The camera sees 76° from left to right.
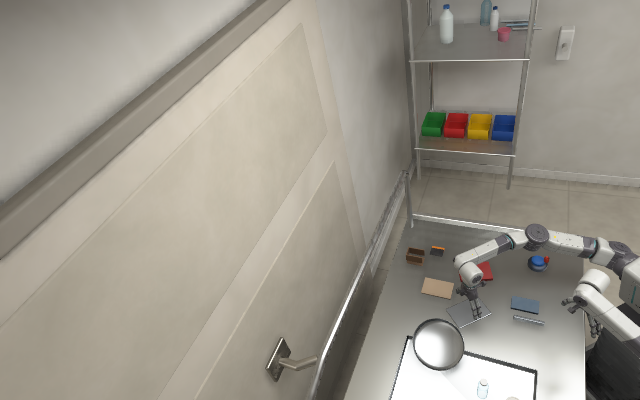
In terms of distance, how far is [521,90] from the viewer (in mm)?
2354

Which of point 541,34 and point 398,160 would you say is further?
point 398,160

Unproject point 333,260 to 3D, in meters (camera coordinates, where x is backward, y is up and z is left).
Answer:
(-2.362, -0.351, -0.078)

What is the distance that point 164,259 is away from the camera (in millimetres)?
1173

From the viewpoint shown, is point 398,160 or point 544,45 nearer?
point 544,45

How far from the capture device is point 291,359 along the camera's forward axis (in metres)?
1.86

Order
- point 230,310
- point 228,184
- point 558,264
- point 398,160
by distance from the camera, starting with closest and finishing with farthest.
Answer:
point 228,184, point 230,310, point 558,264, point 398,160

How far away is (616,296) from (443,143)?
1.58m

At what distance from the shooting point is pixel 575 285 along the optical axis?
78.03 inches

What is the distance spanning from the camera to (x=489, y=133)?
113.39 inches

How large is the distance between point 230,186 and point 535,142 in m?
3.05

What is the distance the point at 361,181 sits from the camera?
112.23 inches

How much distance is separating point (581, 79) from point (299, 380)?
9.473 feet

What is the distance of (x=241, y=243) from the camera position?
150.8 cm

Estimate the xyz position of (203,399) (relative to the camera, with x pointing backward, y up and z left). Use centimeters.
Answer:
(-142.4, -69.8, 40.7)

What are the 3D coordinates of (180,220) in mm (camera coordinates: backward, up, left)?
(-1210, -61, 414)

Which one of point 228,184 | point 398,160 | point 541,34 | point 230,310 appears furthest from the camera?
point 398,160

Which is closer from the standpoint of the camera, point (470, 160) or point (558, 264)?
point (558, 264)

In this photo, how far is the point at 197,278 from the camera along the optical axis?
1.31m

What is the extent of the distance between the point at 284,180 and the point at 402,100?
84.74 inches

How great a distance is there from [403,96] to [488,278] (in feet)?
6.46

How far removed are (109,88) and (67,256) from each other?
0.43m

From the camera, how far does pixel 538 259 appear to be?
2.07 m
